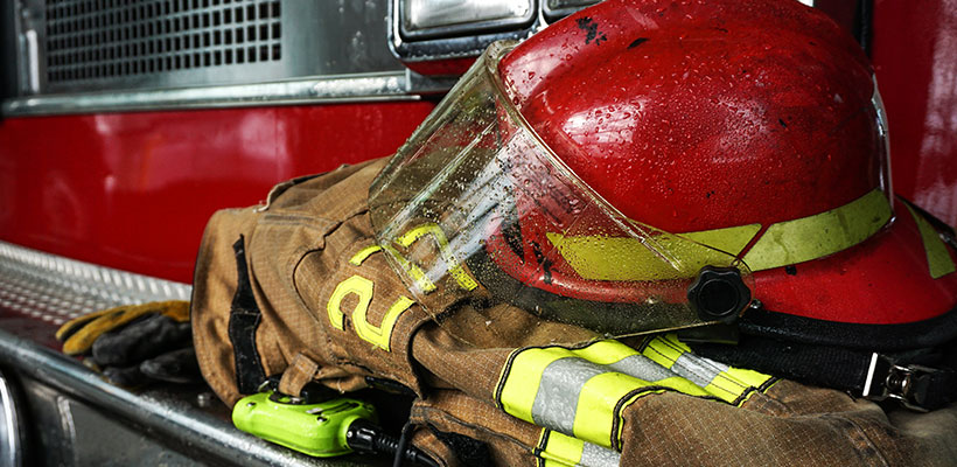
gripper opening for the black helmet hardware knob seen at <719, 294>:
0.037 m
farther target (the leather work glove seen at <135, 342>, the clear face shield seen at <533, 236>):
the leather work glove
3D distance between the clear face shield seen at <533, 236> and the black helmet hardware knob seen at <719, 294>:
0.119 m
